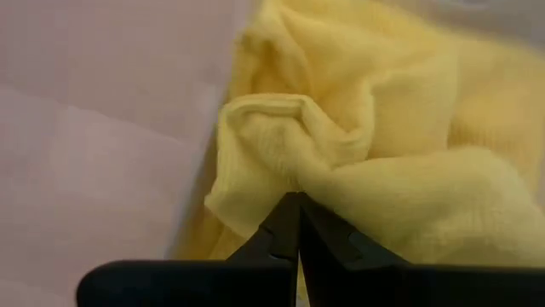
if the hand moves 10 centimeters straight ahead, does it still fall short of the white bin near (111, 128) no
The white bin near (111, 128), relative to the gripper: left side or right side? Pretty sure it's left.
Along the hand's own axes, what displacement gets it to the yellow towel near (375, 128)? It needs 2.9 centimeters right, 2.8 centimeters up and 0.8 centimeters forward.
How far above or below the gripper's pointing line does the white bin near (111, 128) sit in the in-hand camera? Roughly 1.7 centimeters up.
